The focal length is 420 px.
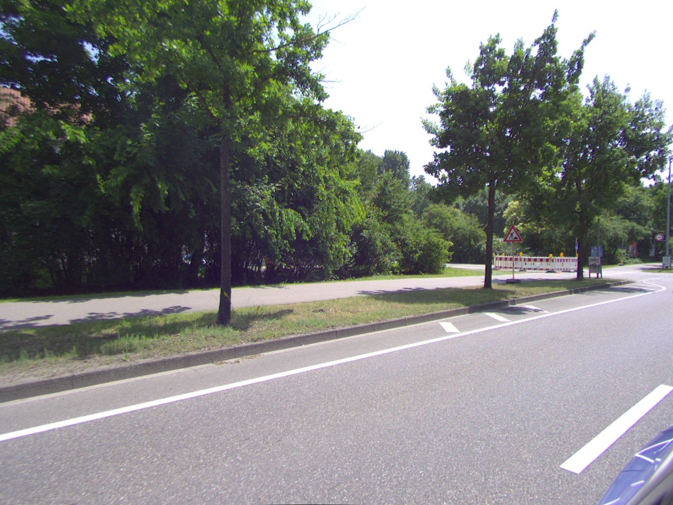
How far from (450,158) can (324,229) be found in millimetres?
6664

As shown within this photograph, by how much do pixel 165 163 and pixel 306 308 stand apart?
6.32 m

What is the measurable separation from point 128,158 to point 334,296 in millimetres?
6792

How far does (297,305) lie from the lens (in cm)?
957

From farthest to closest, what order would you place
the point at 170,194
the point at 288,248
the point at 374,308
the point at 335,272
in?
1. the point at 335,272
2. the point at 288,248
3. the point at 170,194
4. the point at 374,308

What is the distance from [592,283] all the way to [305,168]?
12840mm

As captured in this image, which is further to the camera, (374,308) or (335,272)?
(335,272)

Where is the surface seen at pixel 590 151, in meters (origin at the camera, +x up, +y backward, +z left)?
(4.63, -20.50, -12.01)

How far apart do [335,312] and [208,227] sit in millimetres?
10201

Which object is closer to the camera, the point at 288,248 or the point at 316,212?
the point at 288,248

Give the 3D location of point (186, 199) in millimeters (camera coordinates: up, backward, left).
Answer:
(1807, -14562, 5337)

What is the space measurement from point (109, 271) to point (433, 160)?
11404 mm

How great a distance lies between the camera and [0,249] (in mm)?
11288

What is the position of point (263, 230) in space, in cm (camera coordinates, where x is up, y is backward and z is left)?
(87, -1714, 301)

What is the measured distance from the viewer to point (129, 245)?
1472 cm

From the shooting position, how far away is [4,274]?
11.3m

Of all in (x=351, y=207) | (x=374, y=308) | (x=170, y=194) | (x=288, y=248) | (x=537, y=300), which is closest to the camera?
(x=374, y=308)

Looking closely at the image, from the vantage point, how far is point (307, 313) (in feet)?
28.1

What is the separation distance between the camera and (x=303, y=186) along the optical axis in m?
18.0

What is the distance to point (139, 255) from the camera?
47.7 feet

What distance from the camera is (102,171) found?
35.0 feet

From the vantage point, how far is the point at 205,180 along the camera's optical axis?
501 inches

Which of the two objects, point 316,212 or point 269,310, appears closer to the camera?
point 269,310
